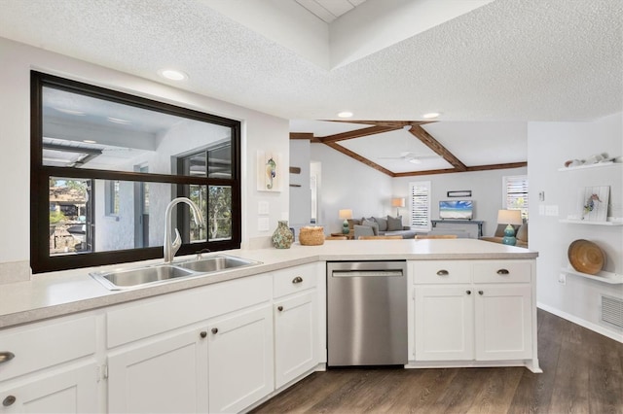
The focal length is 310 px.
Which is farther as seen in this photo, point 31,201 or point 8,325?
point 31,201

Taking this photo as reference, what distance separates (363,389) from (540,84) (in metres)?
2.36

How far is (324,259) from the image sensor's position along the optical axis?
88.4 inches

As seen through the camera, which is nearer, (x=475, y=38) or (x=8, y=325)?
(x=8, y=325)

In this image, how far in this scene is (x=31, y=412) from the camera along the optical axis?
1.08 meters

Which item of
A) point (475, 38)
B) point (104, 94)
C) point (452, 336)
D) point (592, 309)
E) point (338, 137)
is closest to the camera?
point (475, 38)

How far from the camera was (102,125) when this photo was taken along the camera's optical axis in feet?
6.41

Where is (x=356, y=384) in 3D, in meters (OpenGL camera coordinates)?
(0.31, -1.22, -2.12)

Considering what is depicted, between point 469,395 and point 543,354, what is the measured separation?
41.4 inches

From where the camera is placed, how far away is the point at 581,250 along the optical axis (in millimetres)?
3113

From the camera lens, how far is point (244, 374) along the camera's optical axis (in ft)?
5.70

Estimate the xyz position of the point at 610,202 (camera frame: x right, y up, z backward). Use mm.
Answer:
(2789, 41, -2869)

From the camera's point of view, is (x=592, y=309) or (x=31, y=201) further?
(x=592, y=309)

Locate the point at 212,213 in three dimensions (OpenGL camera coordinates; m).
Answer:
(-0.80, -0.05, -2.50)

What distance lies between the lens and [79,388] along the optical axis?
1182 mm

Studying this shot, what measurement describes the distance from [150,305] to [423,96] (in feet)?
7.20

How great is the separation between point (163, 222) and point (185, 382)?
121 cm

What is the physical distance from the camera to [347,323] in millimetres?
2256

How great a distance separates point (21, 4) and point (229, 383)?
1967 millimetres

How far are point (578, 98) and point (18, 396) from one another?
144 inches

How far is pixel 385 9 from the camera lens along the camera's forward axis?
1.58 meters

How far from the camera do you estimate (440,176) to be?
963 cm

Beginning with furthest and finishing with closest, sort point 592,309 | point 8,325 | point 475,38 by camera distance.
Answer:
point 592,309, point 475,38, point 8,325
